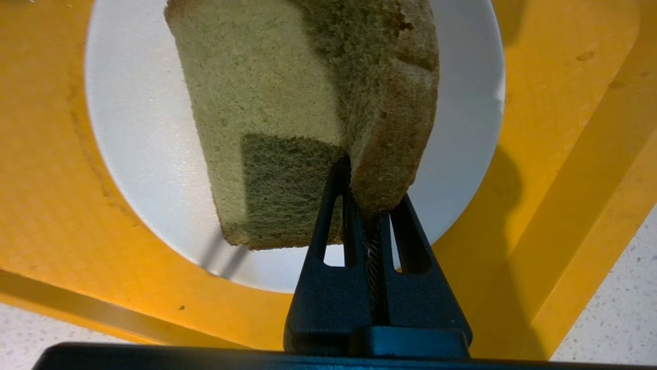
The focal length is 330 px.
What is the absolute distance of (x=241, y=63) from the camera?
0.13 metres

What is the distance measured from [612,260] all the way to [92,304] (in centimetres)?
29.8

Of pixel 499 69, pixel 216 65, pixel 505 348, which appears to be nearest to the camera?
pixel 216 65

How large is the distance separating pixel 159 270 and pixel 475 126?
0.648 feet

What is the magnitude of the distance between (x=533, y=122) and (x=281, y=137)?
0.477ft

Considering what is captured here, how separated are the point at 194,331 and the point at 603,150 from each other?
0.26 metres

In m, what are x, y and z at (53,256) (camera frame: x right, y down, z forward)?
(-0.162, 0.042, 0.192)

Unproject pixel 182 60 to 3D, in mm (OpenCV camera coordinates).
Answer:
(-62, -52, 139)

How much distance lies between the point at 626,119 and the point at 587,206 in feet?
0.16

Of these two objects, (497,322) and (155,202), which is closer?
(155,202)

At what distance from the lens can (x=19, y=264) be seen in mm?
193

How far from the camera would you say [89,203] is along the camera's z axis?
0.18 m

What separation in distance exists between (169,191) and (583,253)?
222 millimetres

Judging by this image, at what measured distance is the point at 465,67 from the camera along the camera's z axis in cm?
16.3

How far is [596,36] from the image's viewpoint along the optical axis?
0.573ft

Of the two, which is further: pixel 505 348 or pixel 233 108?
pixel 505 348

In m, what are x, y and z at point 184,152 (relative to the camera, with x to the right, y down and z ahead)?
(-0.073, -0.017, 0.167)

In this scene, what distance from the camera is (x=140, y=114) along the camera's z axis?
15.8 cm

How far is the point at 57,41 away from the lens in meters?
0.16

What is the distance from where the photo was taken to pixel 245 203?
150mm

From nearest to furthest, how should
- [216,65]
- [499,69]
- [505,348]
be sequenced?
[216,65] → [499,69] → [505,348]

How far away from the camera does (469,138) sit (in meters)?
0.17
